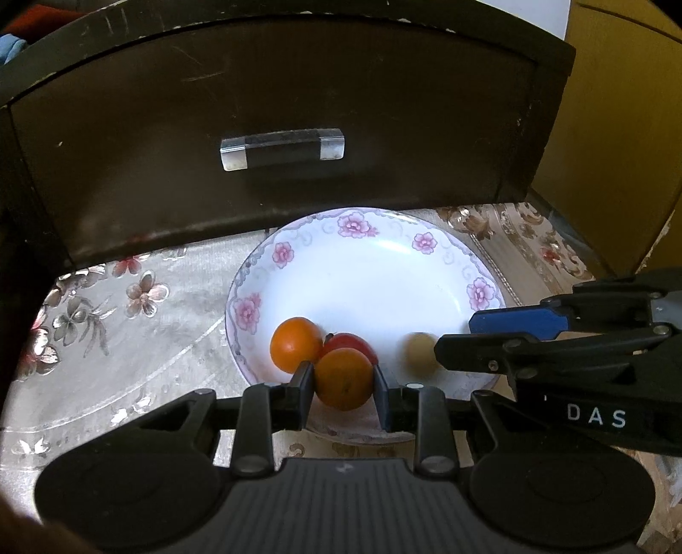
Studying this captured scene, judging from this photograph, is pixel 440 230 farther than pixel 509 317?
Yes

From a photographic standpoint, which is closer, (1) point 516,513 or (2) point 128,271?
(1) point 516,513

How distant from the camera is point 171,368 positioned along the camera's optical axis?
19.1 centimetres

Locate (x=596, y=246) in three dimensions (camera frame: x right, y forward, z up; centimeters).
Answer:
(62.4, 58.6, 12.3)

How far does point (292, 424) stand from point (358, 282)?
0.481 ft

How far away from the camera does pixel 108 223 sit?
21.6 centimetres

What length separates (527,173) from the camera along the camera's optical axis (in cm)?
28.7

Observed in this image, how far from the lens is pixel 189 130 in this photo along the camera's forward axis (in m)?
0.187

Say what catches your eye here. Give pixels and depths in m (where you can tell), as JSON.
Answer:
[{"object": "small orange fruit", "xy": [343, 378], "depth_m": 0.137}, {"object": "floral plate", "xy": [367, 264], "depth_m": 0.245}, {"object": "red fruit", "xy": [351, 343]}]

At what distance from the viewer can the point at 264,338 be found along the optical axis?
19.6cm

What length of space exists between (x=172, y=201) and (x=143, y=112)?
81mm

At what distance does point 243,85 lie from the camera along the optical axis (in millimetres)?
174

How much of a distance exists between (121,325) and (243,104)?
0.623ft

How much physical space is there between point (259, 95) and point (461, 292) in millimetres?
204

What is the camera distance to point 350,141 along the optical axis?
0.754 feet

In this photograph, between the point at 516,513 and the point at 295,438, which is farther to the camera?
the point at 295,438

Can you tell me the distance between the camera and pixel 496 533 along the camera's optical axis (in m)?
0.039

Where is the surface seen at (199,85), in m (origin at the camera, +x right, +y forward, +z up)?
(-0.097, 0.164, 0.143)
